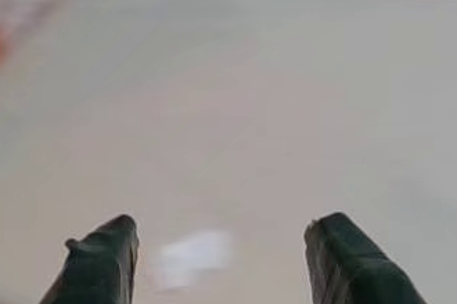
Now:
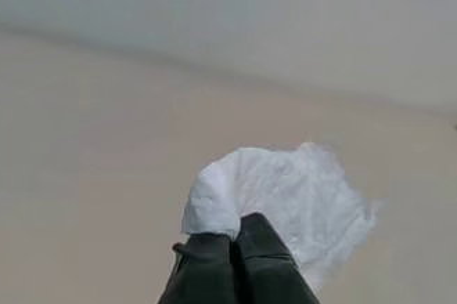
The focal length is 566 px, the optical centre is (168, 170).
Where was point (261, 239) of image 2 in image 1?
on the gripper
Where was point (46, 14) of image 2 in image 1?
out of view
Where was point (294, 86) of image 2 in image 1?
out of view
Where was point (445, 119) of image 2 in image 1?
out of view
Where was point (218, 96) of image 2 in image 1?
out of view
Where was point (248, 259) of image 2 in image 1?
on the gripper
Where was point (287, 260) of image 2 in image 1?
on the gripper
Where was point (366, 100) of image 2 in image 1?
out of view
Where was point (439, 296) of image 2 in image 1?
out of view
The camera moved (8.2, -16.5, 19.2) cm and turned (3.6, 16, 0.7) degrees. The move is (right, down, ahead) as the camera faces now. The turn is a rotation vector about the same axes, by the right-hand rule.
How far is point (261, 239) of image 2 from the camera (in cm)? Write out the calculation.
In image 1: it moves with the camera, so can't triangulate
Estimated depth ≈ 9.3 cm
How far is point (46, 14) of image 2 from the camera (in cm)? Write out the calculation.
In image 1: out of view, so can't triangulate
Estimated depth ≈ 85.5 cm
